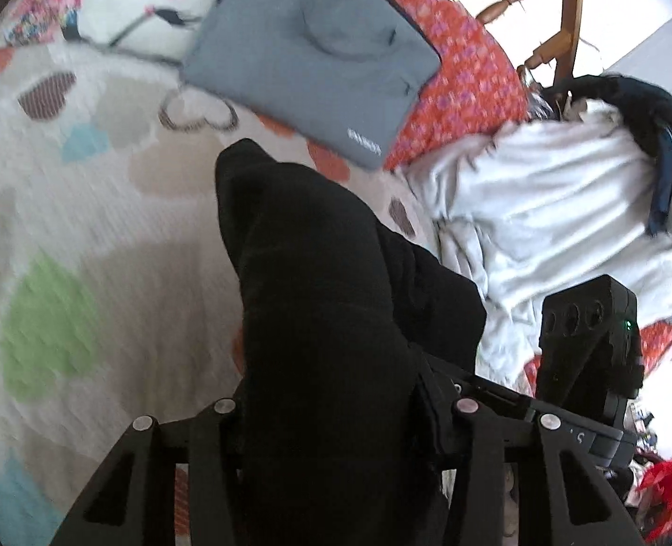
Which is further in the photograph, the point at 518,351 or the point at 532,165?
the point at 532,165

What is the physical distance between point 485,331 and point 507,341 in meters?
0.053

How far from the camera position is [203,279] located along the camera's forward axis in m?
0.201

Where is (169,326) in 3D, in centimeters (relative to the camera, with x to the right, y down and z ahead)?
(-11.1, 3.5, 16.7)

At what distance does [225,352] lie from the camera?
0.610ft

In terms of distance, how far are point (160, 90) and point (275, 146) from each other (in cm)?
17.6

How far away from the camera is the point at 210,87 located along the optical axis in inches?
11.91

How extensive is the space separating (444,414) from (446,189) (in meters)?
0.579

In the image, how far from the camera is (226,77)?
0.303m

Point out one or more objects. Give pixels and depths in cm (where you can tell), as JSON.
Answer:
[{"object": "red flowered cover", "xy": [465, 84], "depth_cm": 47.2}, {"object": "pale crumpled blanket", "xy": [560, 210], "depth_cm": 47.9}, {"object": "wooden chair", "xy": [571, 17]}, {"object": "quilt", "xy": [64, 239]}, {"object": "grey bag", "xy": [311, 50], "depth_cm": 32.7}, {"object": "folded black pants", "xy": [319, 295]}]

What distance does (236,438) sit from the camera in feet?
0.230

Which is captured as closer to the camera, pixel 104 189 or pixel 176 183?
pixel 104 189

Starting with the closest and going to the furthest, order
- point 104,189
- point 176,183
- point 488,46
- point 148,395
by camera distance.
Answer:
point 148,395 → point 104,189 → point 176,183 → point 488,46

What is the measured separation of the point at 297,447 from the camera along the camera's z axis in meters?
0.064

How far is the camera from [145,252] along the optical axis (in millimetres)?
178

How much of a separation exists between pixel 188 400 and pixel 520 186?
2.172 feet

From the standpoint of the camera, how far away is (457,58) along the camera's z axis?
0.418 metres

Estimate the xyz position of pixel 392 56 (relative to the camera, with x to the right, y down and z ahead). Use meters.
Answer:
(0.090, -0.363, 0.379)
